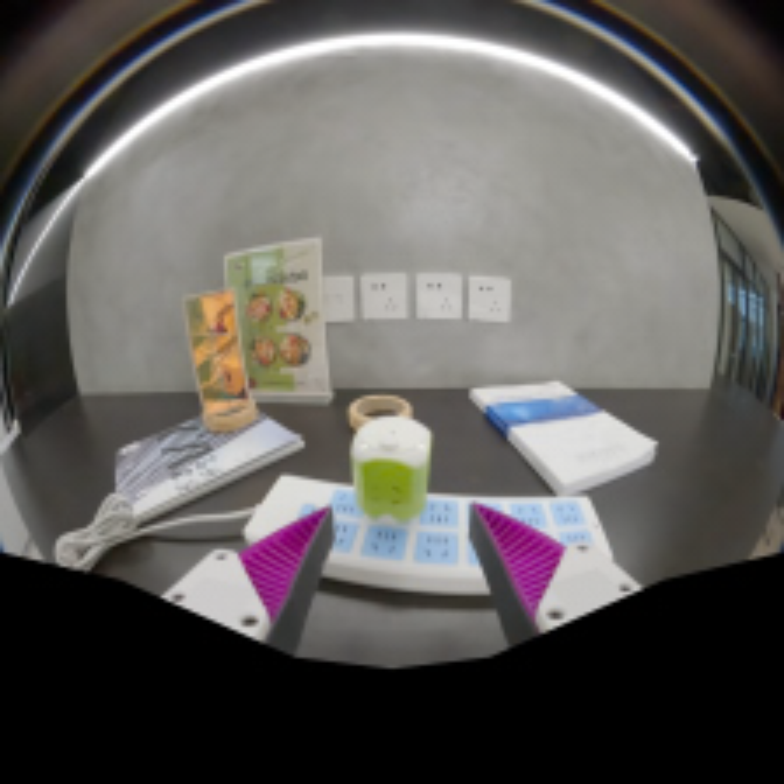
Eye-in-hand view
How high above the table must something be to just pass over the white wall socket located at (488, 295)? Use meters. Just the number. 0.227
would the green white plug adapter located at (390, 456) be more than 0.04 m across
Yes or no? yes
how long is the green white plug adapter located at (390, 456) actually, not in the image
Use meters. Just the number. 0.074
